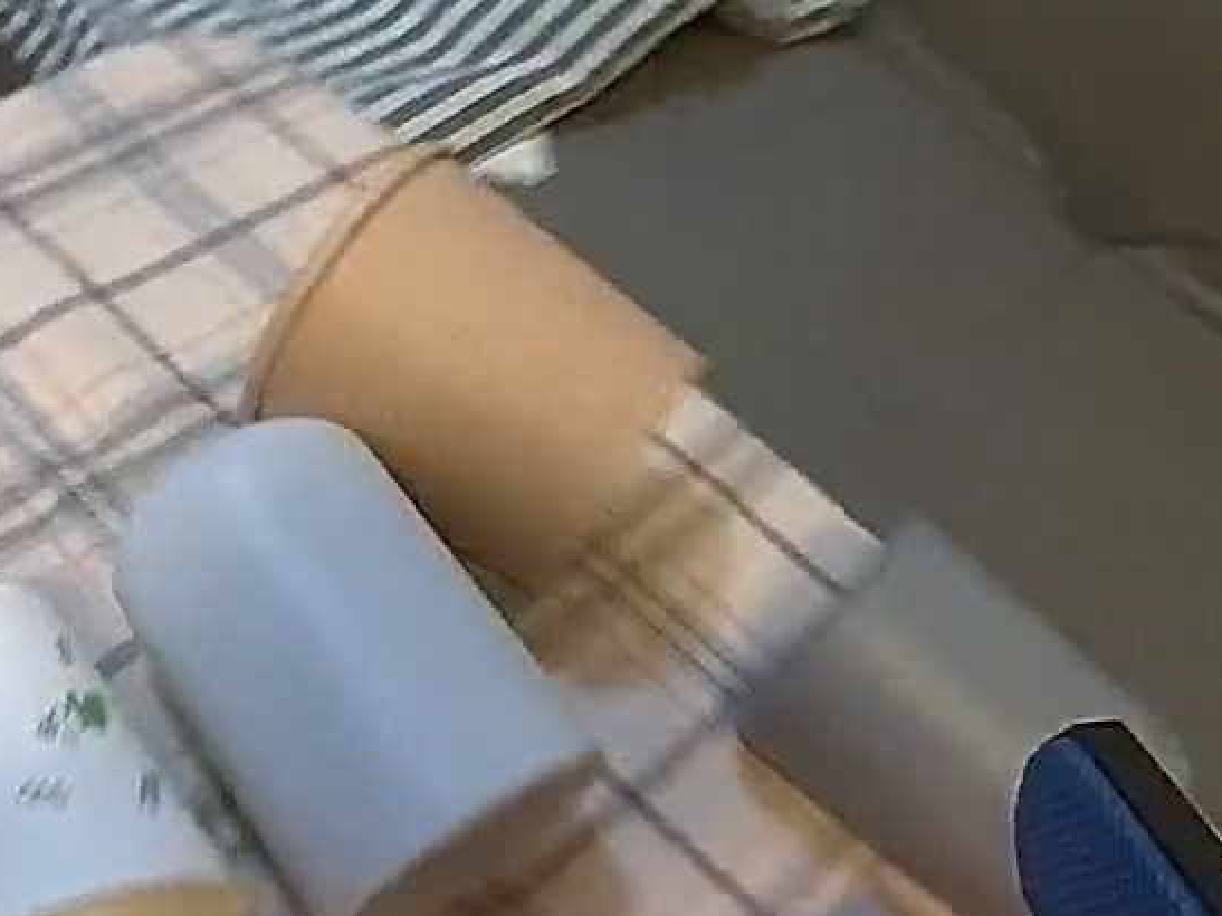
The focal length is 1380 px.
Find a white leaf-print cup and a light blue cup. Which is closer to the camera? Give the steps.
White leaf-print cup: pixel (41, 856), depth ~ 22.1 cm
Light blue cup: pixel (365, 700), depth ~ 25.6 cm
Depths: 22.1 < 25.6
Closer to the camera: white leaf-print cup
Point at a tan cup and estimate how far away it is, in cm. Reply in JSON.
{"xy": [476, 365], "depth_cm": 31.3}
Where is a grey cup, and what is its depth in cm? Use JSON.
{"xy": [923, 722], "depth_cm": 28.5}
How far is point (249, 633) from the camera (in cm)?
26.8
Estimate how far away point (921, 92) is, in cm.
89.7
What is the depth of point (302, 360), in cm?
32.1
